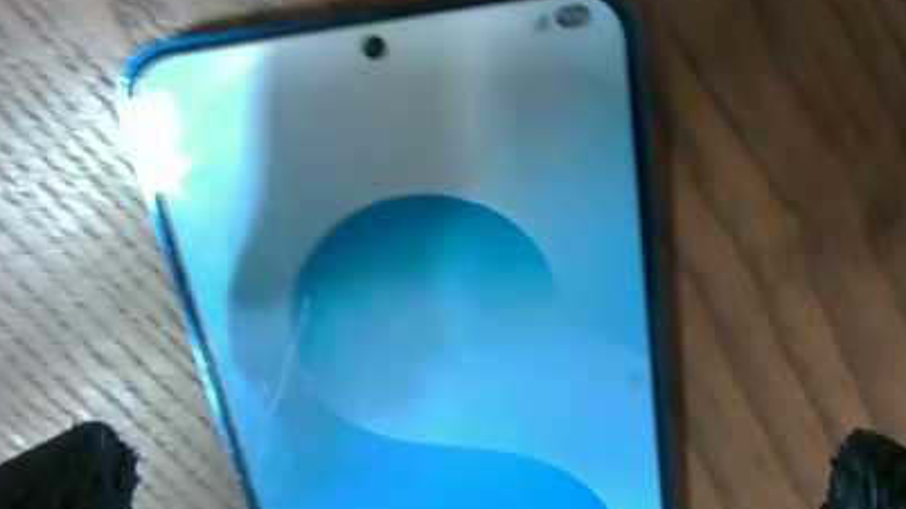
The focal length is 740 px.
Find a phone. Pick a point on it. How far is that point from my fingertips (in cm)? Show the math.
Where the fingertips would meet: pixel (478, 469), depth ≈ 9.5 cm
Phone: pixel (393, 156), depth ≈ 11.1 cm
Ahead = object depth - fingertip depth = 11.1 - 9.5 = 1.6 cm
Right of the fingertips ≈ -1.3 cm
Down from the fingertips ≈ -4.2 cm
Total distance = √(ahead² + right² + down²) = √(1.6² + (-1.3)² + (-4.2)²) = 4.7 cm
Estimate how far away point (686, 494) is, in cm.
14.6
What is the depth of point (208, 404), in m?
0.131
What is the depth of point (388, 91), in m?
0.108
